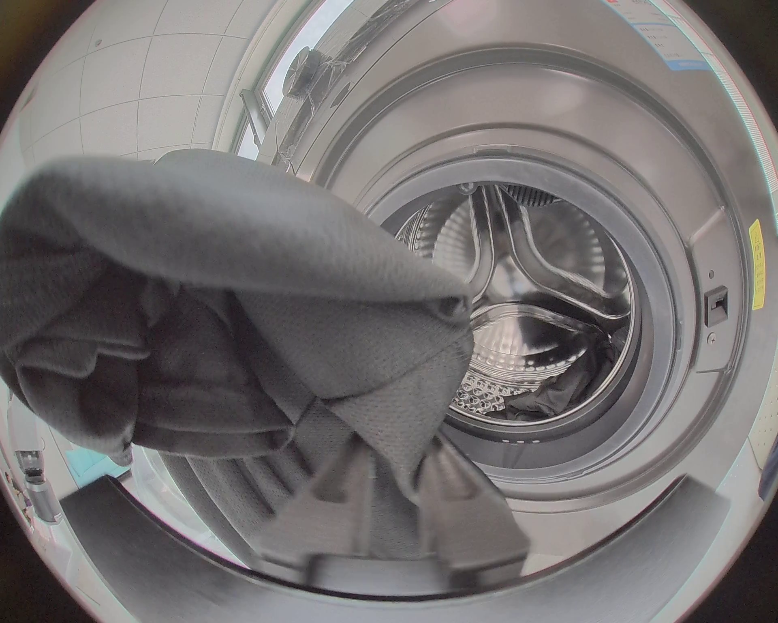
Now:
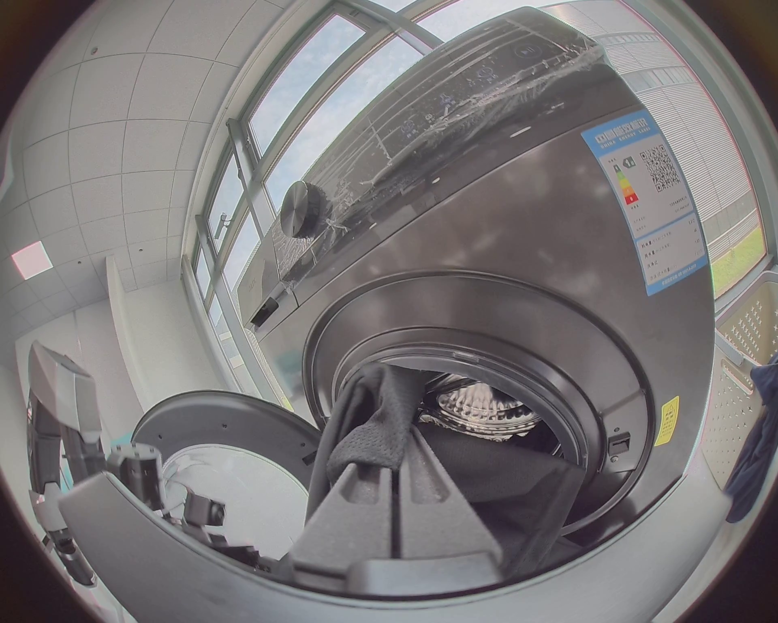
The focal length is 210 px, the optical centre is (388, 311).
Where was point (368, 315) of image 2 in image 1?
[367, 146]
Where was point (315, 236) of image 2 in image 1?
[313, 84]
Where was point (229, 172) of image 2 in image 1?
[246, 142]
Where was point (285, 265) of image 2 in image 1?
[283, 133]
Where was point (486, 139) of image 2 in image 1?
out of view
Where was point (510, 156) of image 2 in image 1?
out of view
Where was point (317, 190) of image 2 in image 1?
[319, 50]
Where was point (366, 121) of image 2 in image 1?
out of view
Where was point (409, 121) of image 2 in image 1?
out of view
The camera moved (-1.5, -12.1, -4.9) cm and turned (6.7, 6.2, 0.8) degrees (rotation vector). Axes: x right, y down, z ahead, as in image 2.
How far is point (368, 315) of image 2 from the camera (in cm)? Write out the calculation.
Match in image 1: (367, 146)
Lens distortion: too large to triangulate
Depth by eye ≈ 20.6 cm
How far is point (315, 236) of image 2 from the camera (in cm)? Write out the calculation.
Match in image 1: (313, 84)
Lens distortion: too large to triangulate
Depth by eye ≈ 19.0 cm
